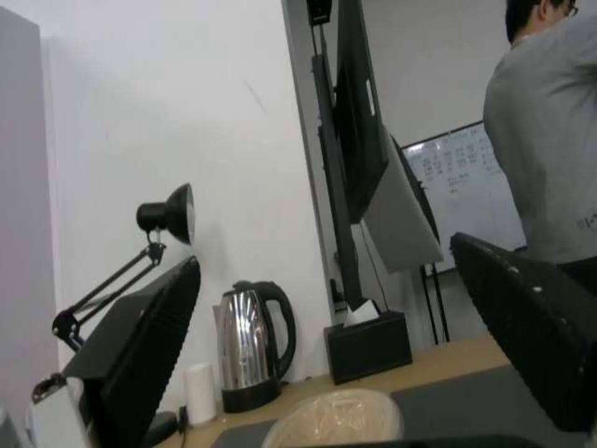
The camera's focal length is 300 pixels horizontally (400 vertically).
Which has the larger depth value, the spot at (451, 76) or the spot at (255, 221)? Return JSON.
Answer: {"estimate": "spot at (451, 76)"}
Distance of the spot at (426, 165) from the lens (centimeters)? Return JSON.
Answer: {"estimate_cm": 267.5}
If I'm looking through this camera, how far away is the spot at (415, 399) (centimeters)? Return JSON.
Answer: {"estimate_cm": 54.7}
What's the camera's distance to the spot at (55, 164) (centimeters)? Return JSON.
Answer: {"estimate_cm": 102.0}
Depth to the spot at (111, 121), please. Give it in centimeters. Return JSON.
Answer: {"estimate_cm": 100.8}
